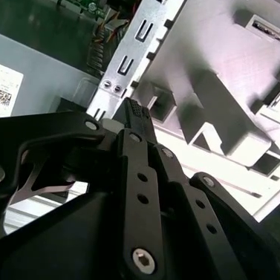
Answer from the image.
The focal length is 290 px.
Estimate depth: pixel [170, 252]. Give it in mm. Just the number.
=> 81
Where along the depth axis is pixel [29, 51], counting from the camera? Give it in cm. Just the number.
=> 17.4
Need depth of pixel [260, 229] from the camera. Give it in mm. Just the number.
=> 105
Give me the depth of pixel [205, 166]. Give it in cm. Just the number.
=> 44.5
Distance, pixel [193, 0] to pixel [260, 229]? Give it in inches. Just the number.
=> 10.7
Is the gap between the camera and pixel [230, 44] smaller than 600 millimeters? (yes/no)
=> Yes.
